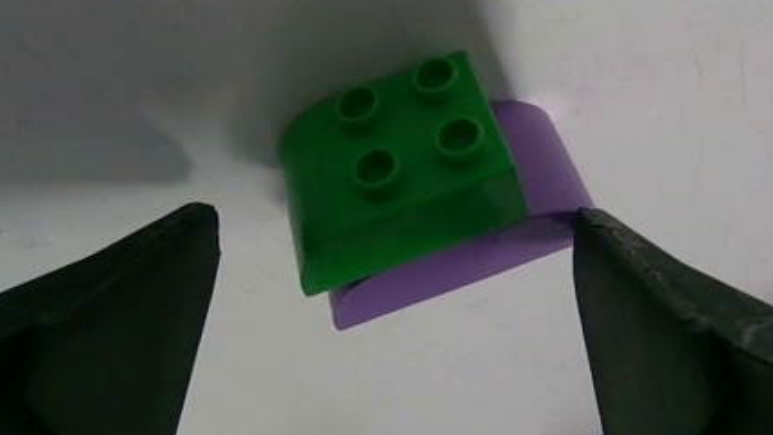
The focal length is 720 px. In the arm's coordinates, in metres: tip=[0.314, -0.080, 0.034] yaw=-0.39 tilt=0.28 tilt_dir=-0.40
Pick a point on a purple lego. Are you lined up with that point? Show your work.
Purple lego: pixel (548, 178)
Where the gripper would land: (390, 221)
Offset right in the picture ≈ 0.035 m
Offset up in the picture ≈ 0.002 m
Picture right, in the arm's axes = (cos(yaw), sin(yaw)) = (cos(-0.39), sin(-0.39)) = (0.925, -0.380)
Picture up, in the arm's axes = (-sin(yaw), cos(yaw)) = (0.380, 0.925)
Move = offset right · picture right + offset up · picture up = 0.035 · (0.925, -0.380) + 0.002 · (0.380, 0.925) = (0.033, -0.011) m
New position = tip + move = (0.314, -0.080) + (0.033, -0.011) = (0.347, -0.091) m
Length of the move = √(0.033² + (-0.011)²) = 0.035 m
Lined up (within 0.02 m)? 0.035 ≥ 0.02, so no
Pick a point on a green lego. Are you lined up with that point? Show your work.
Green lego: pixel (400, 165)
Where the gripper would land: (390, 221)
Offset right in the picture ≈ 0.002 m
Offset up in the picture ≈ 0.021 m
Picture right, in the arm's axes = (cos(yaw), sin(yaw)) = (cos(-0.39), sin(-0.39)) = (0.925, -0.380)
Picture up, in the arm's axes = (-sin(yaw), cos(yaw)) = (0.380, 0.925)
Move = offset right · picture right + offset up · picture up = 0.002 · (0.925, -0.380) + 0.021 · (0.380, 0.925) = (0.010, 0.019) m
New position = tip + move = (0.314, -0.080) + (0.010, 0.019) = (0.324, -0.061) m
Length of the move = √(0.010² + 0.019²) = 0.021 m
Lined up (within 0.02 m)? 0.021 ≥ 0.02, so no
